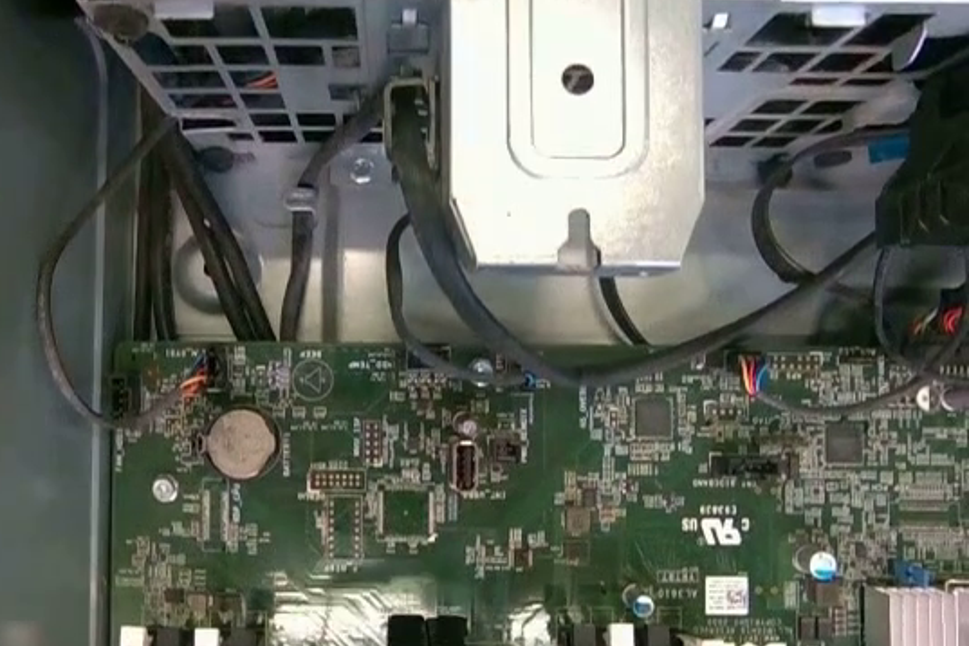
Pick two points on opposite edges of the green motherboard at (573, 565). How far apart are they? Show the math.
True span ≈ 25.3 cm
Endpoints: (112, 551), (956, 578)
Span in the image = sqrt((956 - 112)^2 + (578 - 551)^2) = 844 px
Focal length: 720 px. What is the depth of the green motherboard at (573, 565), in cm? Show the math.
Depth = focal length * true span / span in the image = 720 * 25.3 / 844 = 21.6 cm
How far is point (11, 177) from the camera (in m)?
0.16
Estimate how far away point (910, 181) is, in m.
0.16
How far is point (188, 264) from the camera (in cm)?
23.1
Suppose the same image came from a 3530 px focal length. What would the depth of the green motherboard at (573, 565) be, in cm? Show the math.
Depth = focal length * true span / span in the image = 3530 * 25.3 / 844 = 105.8 cm
